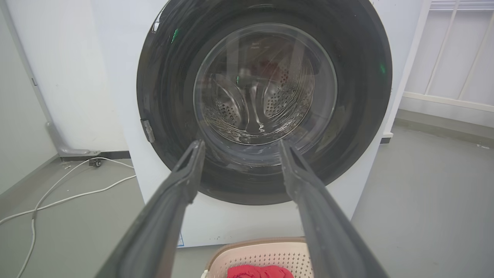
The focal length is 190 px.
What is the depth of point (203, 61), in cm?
35.2
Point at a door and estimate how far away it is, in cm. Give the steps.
Location: (166, 96)
Edge pixels: (137, 102), (387, 102)
Size in the image = 387 - 137 = 250 px
Real size: about 48.7 cm
Depth = focal length * real size / size in the image = 190 * 48.7 / 250 = 37.0 cm
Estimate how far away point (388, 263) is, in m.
0.554
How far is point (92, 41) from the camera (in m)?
0.798
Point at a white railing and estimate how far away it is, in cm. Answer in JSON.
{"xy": [450, 99], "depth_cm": 134.6}
